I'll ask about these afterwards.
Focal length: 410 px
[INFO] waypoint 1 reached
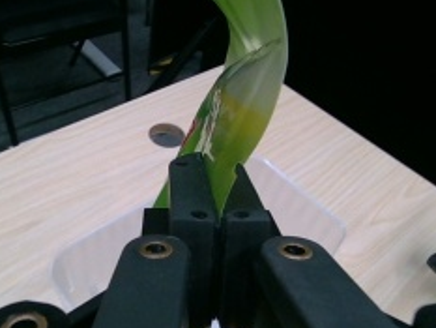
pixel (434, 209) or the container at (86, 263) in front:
container at (86, 263)
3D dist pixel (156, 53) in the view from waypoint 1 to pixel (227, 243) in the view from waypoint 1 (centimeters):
153
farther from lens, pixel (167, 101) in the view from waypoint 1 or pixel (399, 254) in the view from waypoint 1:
pixel (167, 101) in the view from waypoint 1
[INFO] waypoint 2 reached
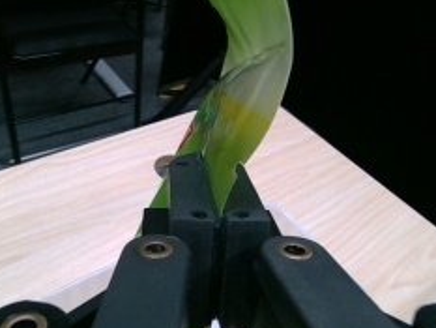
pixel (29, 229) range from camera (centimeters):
38
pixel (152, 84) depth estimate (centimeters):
171
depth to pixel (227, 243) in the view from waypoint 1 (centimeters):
8
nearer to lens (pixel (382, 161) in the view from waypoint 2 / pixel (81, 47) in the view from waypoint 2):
pixel (382, 161) in the view from waypoint 2
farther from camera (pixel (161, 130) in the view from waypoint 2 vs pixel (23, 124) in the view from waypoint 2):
pixel (23, 124) in the view from waypoint 2
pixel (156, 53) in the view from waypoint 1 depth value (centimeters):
153
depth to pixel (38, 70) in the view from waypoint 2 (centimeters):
161
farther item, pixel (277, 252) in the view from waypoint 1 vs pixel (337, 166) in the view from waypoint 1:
pixel (337, 166) in the view from waypoint 1
